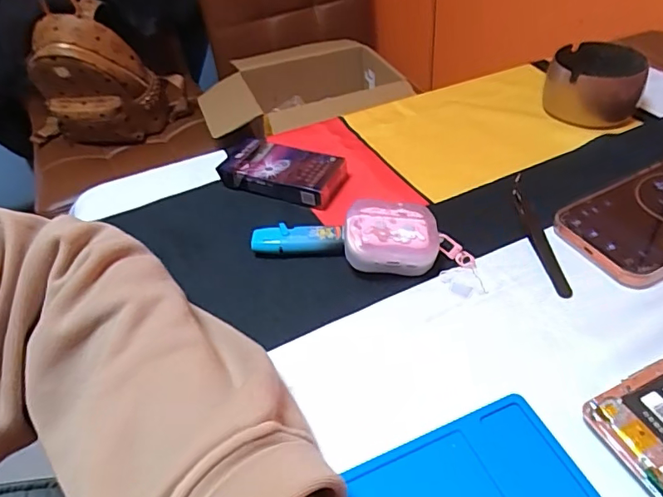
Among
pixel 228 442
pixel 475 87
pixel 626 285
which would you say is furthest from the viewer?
pixel 475 87

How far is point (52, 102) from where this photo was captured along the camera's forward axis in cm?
104.3

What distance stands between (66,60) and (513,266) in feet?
3.067

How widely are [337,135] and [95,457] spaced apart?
357mm

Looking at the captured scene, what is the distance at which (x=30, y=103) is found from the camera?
1.257 m

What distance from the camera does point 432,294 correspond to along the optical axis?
349 millimetres

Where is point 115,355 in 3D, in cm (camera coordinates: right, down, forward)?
(-10.9, 5.4, 26.4)

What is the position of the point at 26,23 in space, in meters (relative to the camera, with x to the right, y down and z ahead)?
(-0.578, -0.426, 0.989)

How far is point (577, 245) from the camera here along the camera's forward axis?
364mm

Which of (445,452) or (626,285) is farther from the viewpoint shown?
(626,285)

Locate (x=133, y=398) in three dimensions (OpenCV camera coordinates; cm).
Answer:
(-9.6, 7.2, 25.2)

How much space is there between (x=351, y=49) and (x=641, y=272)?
91.1 centimetres

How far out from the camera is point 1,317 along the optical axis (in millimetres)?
283

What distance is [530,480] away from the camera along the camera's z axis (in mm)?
255

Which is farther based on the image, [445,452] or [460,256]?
[460,256]

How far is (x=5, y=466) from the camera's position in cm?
48.7

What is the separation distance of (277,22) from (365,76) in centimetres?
26.9

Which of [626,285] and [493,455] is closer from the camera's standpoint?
[493,455]

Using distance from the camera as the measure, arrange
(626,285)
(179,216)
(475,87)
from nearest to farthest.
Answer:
1. (626,285)
2. (179,216)
3. (475,87)

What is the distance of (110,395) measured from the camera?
0.834 ft

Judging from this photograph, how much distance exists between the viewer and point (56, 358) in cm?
28.2

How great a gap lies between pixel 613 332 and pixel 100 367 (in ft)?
0.968

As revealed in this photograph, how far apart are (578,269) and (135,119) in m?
1.019
